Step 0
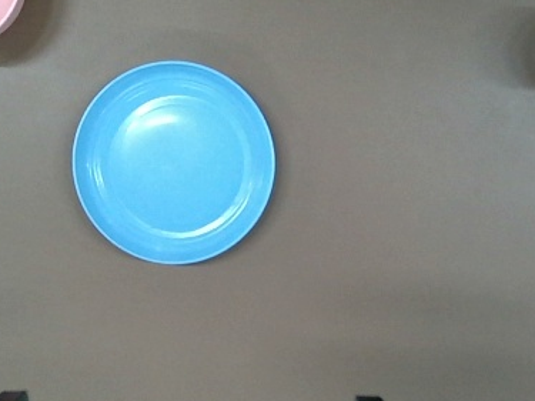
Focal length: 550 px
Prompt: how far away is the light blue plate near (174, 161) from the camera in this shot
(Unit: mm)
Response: 556 mm

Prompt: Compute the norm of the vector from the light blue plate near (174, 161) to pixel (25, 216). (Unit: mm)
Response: 168 mm

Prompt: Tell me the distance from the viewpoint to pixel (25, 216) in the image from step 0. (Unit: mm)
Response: 559 mm

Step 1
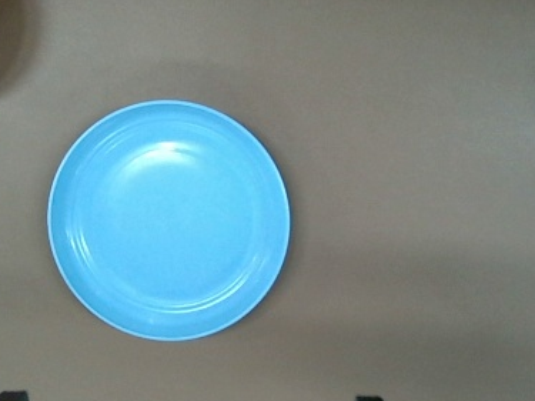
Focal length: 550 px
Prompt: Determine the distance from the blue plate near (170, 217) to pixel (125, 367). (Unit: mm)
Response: 144 mm

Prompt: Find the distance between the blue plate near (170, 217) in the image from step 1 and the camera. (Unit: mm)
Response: 466 mm

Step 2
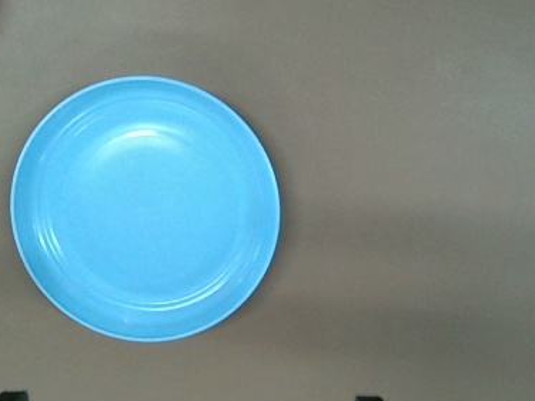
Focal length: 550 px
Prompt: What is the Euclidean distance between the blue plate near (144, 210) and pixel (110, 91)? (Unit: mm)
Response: 92 mm

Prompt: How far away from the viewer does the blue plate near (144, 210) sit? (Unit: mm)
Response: 421 mm

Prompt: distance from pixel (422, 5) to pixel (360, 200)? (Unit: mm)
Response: 152 mm

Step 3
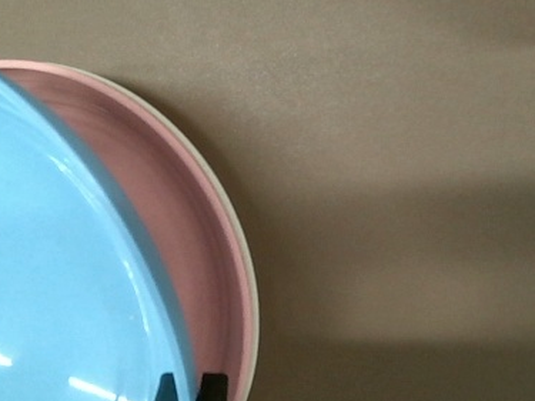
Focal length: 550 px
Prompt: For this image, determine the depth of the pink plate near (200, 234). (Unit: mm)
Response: 206 mm

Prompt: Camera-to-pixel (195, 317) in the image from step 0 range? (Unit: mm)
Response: 577 mm

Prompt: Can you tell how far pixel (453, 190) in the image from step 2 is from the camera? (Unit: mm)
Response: 438 mm

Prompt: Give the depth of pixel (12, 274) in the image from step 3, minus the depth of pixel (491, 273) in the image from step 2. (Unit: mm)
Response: -297 mm

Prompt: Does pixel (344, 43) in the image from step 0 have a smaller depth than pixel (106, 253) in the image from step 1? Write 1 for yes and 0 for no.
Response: 0

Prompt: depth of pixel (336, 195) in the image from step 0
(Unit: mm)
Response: 573 mm

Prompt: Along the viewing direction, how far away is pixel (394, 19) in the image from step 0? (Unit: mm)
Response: 560 mm

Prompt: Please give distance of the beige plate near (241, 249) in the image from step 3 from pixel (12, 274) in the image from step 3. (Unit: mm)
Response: 81 mm

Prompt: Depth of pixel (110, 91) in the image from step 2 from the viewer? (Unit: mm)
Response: 398 mm

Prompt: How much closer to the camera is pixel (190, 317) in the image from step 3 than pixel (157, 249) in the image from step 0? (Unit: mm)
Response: 345 mm

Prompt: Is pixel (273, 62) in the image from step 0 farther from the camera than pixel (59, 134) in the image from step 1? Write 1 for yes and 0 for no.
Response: 1

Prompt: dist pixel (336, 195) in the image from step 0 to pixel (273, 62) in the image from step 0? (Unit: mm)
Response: 150 mm

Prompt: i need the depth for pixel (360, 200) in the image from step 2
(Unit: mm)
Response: 435 mm

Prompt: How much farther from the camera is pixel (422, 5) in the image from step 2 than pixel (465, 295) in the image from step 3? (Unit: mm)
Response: 201 mm

